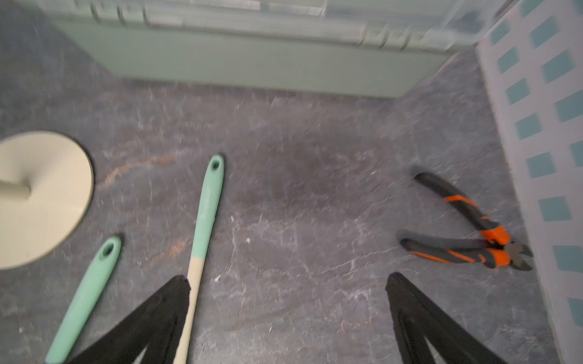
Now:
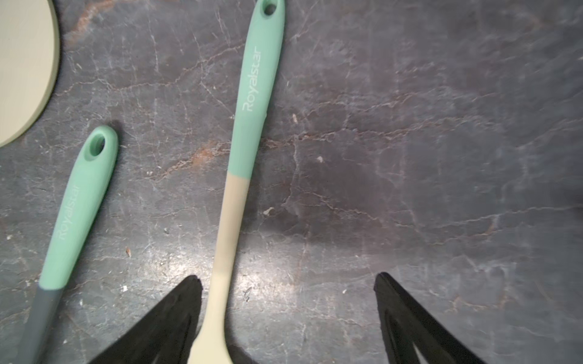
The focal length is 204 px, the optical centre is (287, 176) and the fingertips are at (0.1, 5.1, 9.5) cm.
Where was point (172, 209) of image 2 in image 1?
[152, 287]
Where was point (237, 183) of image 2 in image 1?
[197, 261]
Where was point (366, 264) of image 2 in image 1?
[282, 306]
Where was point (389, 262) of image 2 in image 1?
[296, 301]
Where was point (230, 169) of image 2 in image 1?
[193, 253]
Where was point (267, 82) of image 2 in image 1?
[214, 202]
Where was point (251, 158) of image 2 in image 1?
[205, 244]
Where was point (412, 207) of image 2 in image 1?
[305, 262]
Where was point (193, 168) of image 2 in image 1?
[169, 256]
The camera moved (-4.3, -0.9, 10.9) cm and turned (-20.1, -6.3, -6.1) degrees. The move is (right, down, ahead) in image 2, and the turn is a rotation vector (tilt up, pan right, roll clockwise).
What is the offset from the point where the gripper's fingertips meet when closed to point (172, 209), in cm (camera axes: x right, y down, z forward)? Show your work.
Same point in image 1: (152, 287)
Lens distortion: small, but non-square pixels can throw off triangulation
Depth by eye: about 14.0 cm
Right of the camera: about -7.9 cm
Down from the camera: about 2.1 cm
From the fingertips = (right, down, depth) - fingertips = (-7.9, 2.1, 14.0) - (0.1, 5.1, 9.5) = (-8.0, -3.0, 4.5) cm
Between the fingers? no
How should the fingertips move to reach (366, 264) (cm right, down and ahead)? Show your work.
Same point in image 1: (282, 306)
Lens distortion: small
Without the rotation = (282, 306) rotated by (20.1, 6.3, 6.1) degrees = (295, 221)
Disparity in x = 295 - 366 = -71 px
Pixels from centre = 295 - 287 = 8 px
Depth = (focal length * move right - pixels from centre * move ahead) / disparity = (204 * (-4.3) - 8 * 10.9) / (-71) = (-877.2 - 87.2) / (-71) = -964.4 / (-71) = 13.6 cm
Right of the camera: about 5.3 cm
Down from the camera: about 5.5 cm
From the fingertips = (right, down, depth) - fingertips = (5.3, 5.5, 13.6) - (0.1, 5.1, 9.5) = (5.2, 0.4, 4.1) cm
Between the fingers? no
